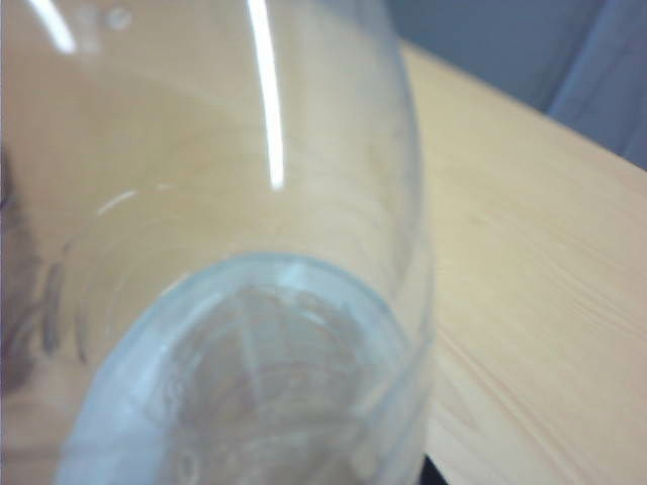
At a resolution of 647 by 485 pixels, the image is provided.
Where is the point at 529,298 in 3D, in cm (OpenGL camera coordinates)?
(13.7, -3.9, -31.6)

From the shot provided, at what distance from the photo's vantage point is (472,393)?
0.26 meters

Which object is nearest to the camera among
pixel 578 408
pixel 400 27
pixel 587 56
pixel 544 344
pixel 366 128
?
pixel 578 408

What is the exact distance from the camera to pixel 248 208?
33.6cm

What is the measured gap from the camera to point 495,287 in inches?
12.52

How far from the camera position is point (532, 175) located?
428mm

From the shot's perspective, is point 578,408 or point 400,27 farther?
point 400,27

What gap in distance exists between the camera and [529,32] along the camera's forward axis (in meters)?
1.55

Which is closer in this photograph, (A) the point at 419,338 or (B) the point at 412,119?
(A) the point at 419,338

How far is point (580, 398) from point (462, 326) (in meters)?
0.07

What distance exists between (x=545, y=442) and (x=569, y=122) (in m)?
1.62

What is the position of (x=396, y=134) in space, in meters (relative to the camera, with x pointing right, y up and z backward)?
(0.065, 0.102, -0.444)

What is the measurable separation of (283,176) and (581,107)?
1.53 m

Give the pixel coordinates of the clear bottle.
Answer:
(254, 304)

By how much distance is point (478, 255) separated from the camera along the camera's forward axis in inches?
13.35

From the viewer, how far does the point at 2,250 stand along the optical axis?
0.895 ft

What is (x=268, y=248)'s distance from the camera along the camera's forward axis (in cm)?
31.4

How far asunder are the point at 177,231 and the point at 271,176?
91mm
